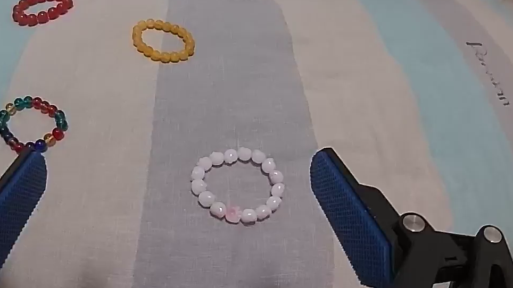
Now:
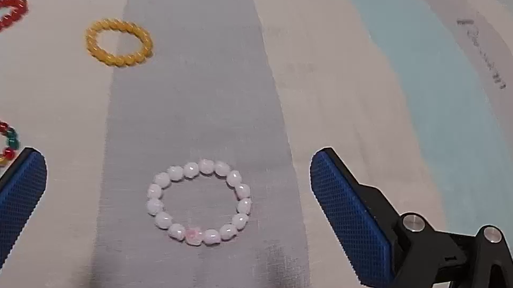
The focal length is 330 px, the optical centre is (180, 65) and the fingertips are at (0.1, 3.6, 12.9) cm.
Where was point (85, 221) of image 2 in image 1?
[132, 199]
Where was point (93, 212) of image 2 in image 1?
[140, 191]
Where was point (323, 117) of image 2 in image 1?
[345, 117]
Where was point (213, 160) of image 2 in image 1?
[251, 149]
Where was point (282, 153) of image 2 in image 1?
[309, 146]
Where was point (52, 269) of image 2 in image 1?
[98, 242]
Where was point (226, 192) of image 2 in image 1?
[261, 178]
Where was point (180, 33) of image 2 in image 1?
[219, 36]
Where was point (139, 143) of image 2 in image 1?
[184, 131]
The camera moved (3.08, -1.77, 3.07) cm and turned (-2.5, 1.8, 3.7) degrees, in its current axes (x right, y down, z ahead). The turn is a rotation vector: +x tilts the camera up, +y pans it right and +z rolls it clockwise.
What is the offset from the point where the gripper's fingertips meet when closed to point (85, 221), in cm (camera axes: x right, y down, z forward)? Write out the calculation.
Match in image 1: (132, 199)
Lens distortion: too large to triangulate
Depth ≈ 21.6 cm
Right of the camera ≈ -7.0 cm
Down from the camera ≈ 11.5 cm
From the fingertips = (right, down, depth) − fingertips = (-7.0, 11.5, 21.6) − (0.1, 3.6, 12.9) = (-7.1, 7.9, 8.7) cm
Between the fingers? no
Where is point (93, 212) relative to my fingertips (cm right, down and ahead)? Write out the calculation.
Match in image 1: (140, 191)
Lens distortion: too large to triangulate
Depth ≈ 22.2 cm
Right of the camera ≈ -6.5 cm
Down from the camera ≈ 11.0 cm
From the fingertips = (right, down, depth) − fingertips = (-6.5, 11.0, 22.2) − (0.1, 3.6, 12.9) = (-6.6, 7.4, 9.3) cm
Between the fingers? no
